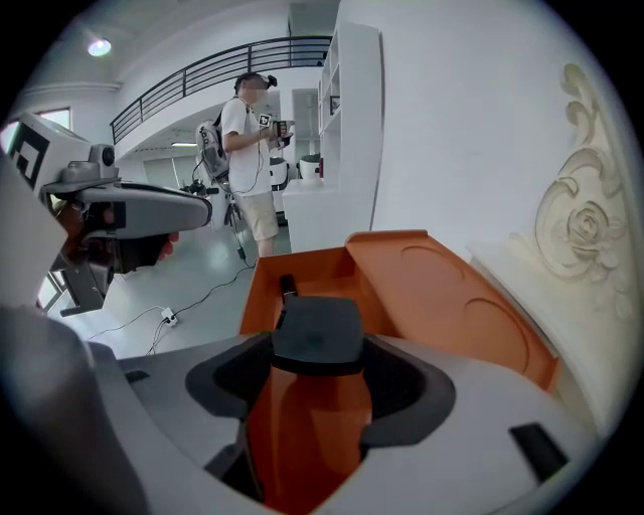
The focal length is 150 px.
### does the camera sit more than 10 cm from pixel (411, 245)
Yes.

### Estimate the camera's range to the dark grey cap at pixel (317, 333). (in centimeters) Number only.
9.8

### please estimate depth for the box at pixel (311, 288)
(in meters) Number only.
0.215

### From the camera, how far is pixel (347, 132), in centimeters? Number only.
69.5

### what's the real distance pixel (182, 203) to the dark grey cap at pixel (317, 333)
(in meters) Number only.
0.141

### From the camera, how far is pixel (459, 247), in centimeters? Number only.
34.4

